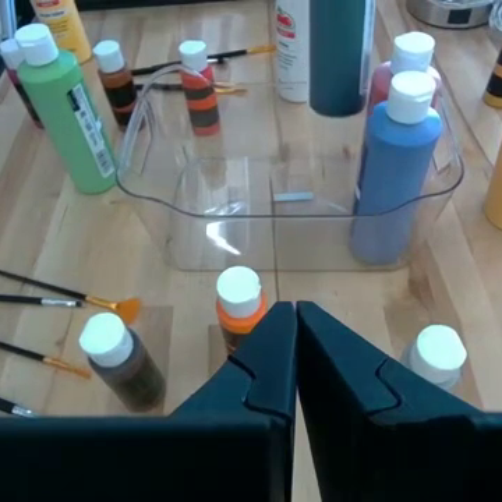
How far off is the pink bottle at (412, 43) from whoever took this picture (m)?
Depth: 0.31 m.
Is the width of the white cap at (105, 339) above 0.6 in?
Yep
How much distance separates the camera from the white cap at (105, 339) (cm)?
Close to 26 cm.
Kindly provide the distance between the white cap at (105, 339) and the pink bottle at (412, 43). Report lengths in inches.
The distance is about 11 in.
